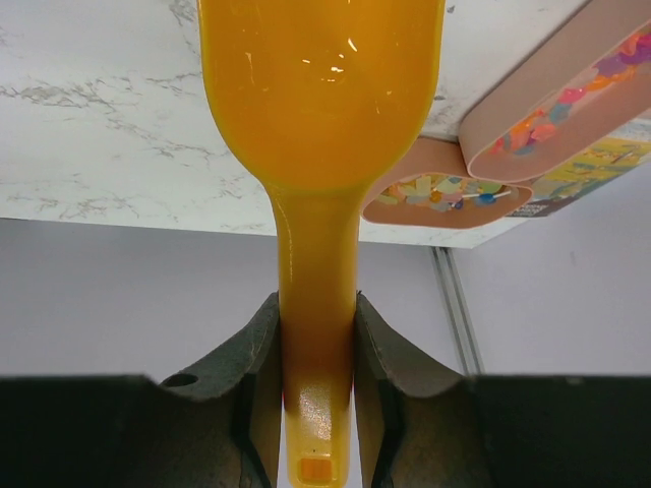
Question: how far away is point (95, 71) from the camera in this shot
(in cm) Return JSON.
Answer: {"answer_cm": 24.8}

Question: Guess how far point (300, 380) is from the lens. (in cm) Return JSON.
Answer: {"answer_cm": 11.9}

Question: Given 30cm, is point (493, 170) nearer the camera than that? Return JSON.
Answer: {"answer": false}

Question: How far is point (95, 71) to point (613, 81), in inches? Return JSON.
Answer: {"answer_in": 15.1}

